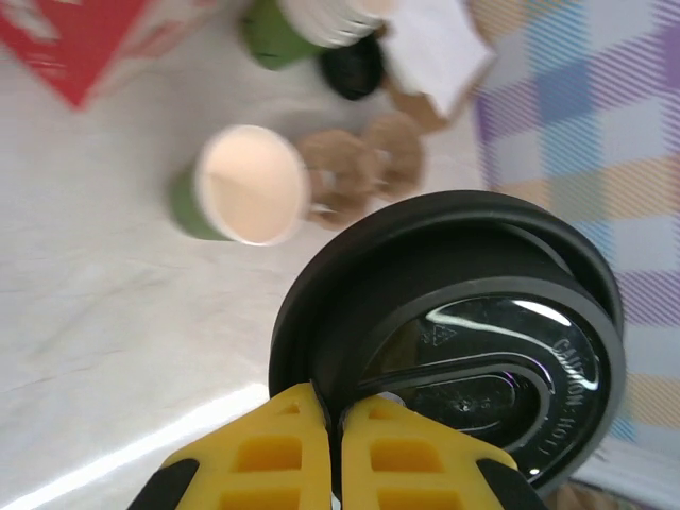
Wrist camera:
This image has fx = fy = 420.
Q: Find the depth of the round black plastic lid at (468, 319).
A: 0.084 m
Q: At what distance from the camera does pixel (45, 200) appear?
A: 0.310 m
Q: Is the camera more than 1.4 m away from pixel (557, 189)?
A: nope
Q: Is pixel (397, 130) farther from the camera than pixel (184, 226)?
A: yep
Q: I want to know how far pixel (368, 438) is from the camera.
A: 0.069 m
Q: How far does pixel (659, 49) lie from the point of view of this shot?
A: 0.593 m
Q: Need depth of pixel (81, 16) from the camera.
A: 0.226 m
